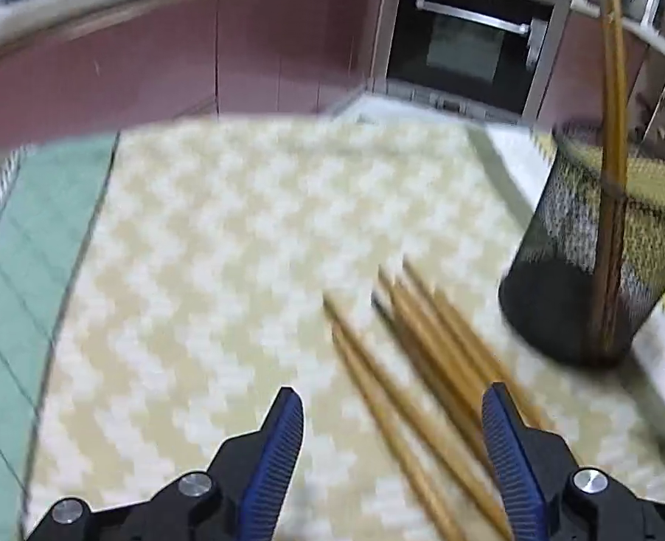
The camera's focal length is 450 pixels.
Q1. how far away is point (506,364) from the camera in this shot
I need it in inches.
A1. 7.9 inches from the camera.

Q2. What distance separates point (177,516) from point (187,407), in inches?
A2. Approximately 4.4 inches.

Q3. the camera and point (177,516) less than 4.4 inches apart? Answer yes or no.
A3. Yes

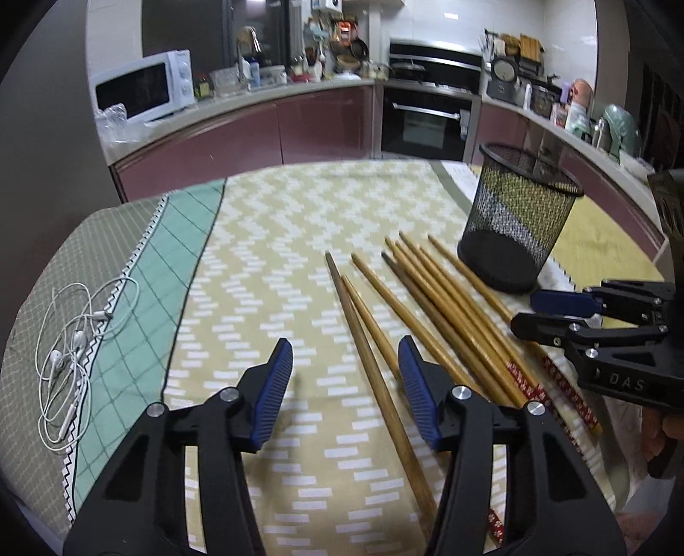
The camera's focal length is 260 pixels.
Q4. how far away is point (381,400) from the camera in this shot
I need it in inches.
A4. 5.1 inches from the camera.

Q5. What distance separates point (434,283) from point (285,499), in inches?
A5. Approximately 6.7 inches.

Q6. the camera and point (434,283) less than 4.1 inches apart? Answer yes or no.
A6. No

